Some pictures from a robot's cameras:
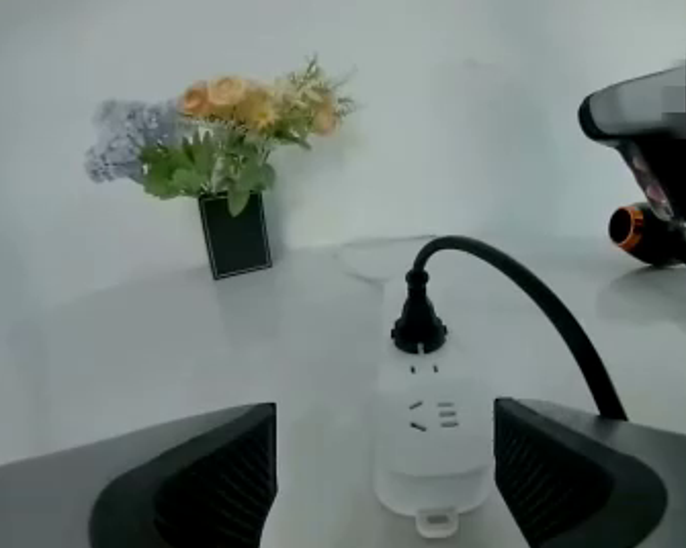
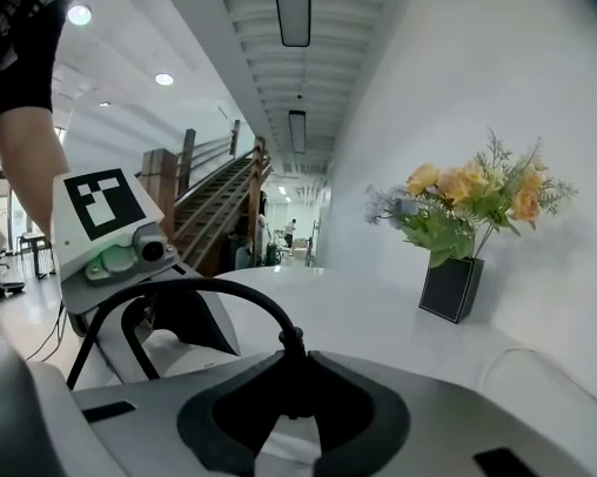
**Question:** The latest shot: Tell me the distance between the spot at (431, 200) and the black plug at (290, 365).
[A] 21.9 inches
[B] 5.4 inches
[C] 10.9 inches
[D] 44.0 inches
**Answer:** [C]

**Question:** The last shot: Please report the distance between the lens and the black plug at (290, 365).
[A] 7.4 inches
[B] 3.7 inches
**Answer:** [B]

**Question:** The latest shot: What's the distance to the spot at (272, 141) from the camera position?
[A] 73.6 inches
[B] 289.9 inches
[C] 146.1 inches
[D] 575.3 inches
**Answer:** [C]

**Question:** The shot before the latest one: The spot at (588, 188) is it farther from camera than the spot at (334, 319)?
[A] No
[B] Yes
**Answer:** [B]

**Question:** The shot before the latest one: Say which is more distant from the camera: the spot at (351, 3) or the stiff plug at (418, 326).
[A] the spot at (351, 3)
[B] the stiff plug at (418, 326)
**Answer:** [A]

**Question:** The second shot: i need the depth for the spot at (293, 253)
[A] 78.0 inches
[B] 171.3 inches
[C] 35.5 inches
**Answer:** [B]

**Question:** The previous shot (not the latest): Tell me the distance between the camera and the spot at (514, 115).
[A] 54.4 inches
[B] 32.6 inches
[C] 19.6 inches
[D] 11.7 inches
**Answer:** [C]

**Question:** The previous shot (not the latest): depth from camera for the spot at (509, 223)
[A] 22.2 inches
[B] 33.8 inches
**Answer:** [A]

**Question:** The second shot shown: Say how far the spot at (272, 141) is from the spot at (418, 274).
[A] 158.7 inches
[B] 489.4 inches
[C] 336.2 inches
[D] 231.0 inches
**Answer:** [A]

